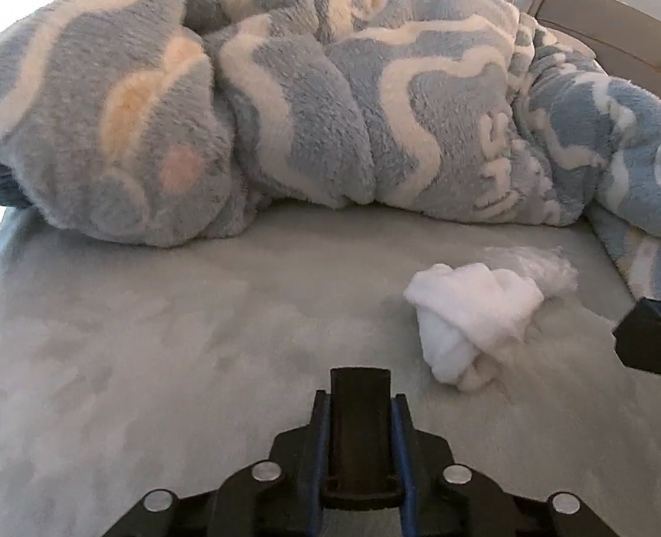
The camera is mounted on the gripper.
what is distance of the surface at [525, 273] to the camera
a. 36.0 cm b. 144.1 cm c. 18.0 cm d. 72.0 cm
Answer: c
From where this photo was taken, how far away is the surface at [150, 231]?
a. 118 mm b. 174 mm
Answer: b
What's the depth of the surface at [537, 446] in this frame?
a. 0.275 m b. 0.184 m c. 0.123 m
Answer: c
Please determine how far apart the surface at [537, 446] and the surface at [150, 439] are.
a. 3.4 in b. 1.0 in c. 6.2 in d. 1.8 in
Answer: c
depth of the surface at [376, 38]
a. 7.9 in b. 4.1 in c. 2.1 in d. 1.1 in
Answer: a
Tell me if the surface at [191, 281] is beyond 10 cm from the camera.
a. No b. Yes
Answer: b
